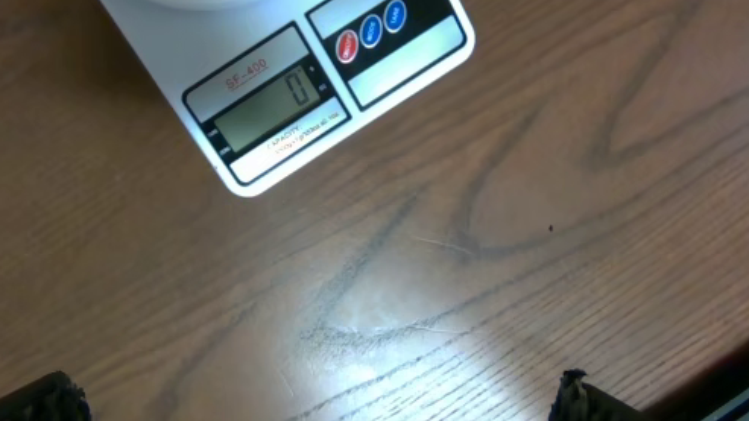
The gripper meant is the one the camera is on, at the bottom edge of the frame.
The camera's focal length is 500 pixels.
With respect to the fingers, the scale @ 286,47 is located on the left.
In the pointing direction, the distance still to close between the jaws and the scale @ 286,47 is 188mm.
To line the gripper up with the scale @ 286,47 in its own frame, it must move 48mm up.
